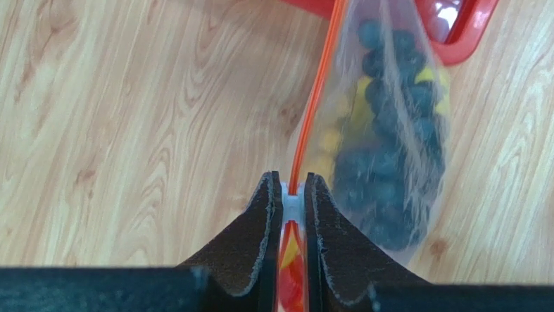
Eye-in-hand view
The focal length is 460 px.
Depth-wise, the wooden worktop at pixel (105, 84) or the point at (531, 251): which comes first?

point at (531, 251)

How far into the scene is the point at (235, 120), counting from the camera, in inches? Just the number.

17.0

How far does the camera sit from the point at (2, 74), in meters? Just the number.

0.508

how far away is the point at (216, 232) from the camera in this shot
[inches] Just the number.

17.3

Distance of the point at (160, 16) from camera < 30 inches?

yes

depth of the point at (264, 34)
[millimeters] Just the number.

421

